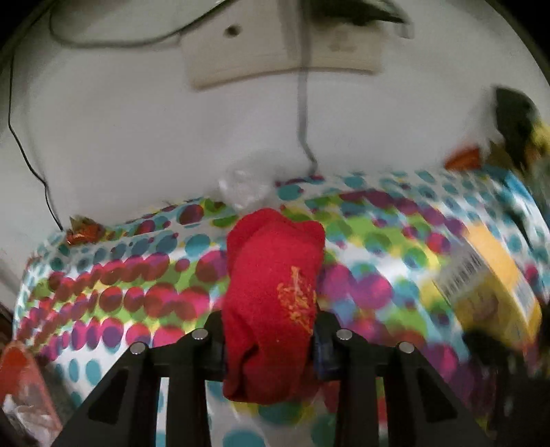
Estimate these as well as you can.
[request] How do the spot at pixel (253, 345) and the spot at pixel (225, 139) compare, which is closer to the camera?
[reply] The spot at pixel (253, 345)
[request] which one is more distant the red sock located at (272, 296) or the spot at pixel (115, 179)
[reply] The spot at pixel (115, 179)
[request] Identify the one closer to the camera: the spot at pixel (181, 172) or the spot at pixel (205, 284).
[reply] The spot at pixel (205, 284)
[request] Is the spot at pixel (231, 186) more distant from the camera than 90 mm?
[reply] Yes
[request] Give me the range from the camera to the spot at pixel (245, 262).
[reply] 94 mm
